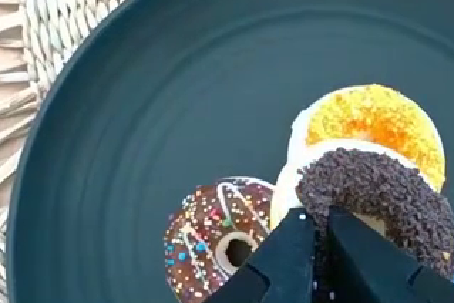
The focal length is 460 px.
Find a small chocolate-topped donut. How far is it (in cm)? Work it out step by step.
Position in the image: (217, 231)
Edge pixels: (167, 277), (262, 181)
Size in the image = sqrt((262 - 167)^2 + (277 - 181)^2) = 135 px
Actual size: about 4.1 cm
Depth = focal length * actual size / size in the image = 460 * 4.1 / 135 = 14.0 cm
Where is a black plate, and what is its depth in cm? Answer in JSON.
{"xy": [305, 12], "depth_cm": 16.0}
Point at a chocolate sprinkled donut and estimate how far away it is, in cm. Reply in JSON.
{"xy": [359, 181], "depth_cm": 10.6}
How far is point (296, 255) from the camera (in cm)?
7.9
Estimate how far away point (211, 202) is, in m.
0.141
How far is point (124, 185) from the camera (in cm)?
15.9
